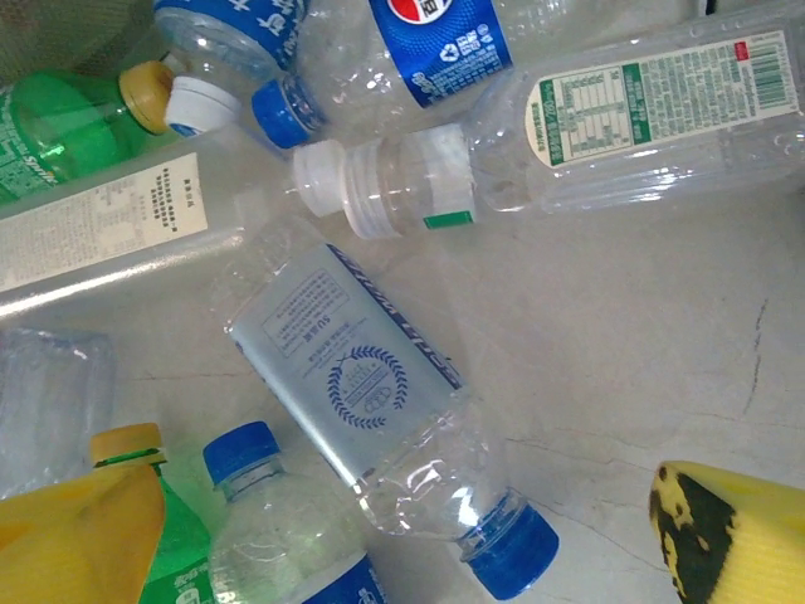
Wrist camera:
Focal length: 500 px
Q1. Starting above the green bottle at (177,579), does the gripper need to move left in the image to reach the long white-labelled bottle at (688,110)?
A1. No

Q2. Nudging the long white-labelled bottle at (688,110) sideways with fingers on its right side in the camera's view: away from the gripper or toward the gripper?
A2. Toward the gripper

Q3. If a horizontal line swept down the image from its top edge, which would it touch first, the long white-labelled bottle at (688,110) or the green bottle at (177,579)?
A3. The long white-labelled bottle

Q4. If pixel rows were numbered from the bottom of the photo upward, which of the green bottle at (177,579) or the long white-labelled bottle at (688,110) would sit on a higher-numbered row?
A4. The long white-labelled bottle

